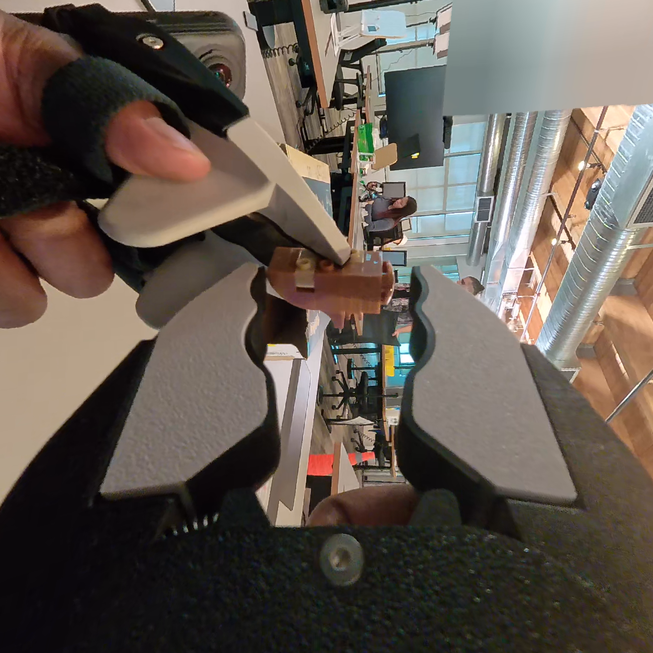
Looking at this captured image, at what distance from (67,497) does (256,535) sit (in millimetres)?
32

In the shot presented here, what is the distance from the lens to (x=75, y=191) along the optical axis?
0.375 feet

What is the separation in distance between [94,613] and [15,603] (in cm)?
1.3

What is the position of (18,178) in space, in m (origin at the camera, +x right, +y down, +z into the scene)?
(-0.086, -0.042, 0.108)

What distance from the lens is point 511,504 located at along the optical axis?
62 millimetres

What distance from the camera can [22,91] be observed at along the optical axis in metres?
0.110

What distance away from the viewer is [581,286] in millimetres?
3354

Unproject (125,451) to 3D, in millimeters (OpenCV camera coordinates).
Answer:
(-34, 21, 70)

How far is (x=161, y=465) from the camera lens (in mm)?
68

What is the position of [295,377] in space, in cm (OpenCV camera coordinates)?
(-5.3, 8.6, 70.8)

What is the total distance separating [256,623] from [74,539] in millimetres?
30

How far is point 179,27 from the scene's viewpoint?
16.7 centimetres

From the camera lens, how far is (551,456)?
68mm

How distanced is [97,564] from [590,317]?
4383mm

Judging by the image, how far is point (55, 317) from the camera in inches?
9.07

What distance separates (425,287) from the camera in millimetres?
110
